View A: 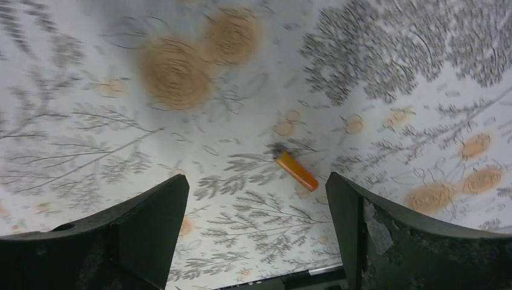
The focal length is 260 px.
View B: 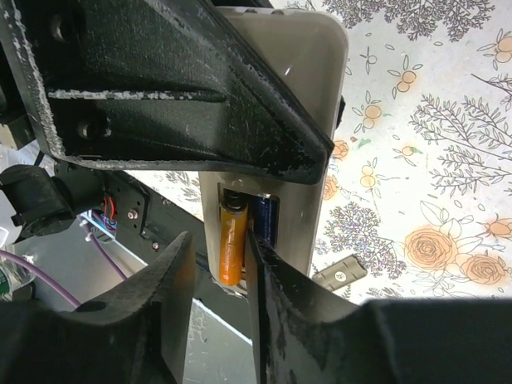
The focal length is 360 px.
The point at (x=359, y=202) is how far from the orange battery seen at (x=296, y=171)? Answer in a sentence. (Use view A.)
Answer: The 3D distance between the orange battery seen at (x=296, y=171) and the point at (x=359, y=202) comes to 8.8 centimeters.
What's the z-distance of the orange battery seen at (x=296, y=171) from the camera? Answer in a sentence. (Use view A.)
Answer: Looking through the camera, the orange battery seen at (x=296, y=171) is about 18.9 centimeters away.
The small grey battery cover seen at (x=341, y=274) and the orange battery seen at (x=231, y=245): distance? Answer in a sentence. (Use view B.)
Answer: The small grey battery cover seen at (x=341, y=274) and the orange battery seen at (x=231, y=245) are 25.2 centimeters apart.
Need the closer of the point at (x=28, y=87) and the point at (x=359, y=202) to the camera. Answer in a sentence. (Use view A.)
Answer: Depth-wise, of the point at (x=28, y=87) and the point at (x=359, y=202), the nearer is the point at (x=359, y=202).
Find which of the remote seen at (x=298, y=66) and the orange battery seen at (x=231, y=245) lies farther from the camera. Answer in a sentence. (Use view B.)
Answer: Measured from the camera, the farther of the remote seen at (x=298, y=66) and the orange battery seen at (x=231, y=245) is the orange battery.
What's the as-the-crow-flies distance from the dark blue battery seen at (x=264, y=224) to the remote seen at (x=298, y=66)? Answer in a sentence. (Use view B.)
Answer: As the crow flies, the dark blue battery seen at (x=264, y=224) to the remote seen at (x=298, y=66) is 6.3 centimeters.
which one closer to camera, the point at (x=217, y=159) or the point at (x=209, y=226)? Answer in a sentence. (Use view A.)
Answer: Comparing the point at (x=217, y=159) with the point at (x=209, y=226), the nearer to the camera is the point at (x=217, y=159).
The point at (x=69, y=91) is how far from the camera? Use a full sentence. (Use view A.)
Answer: The distance from the camera to the point at (x=69, y=91) comes out to 16.5 centimeters.
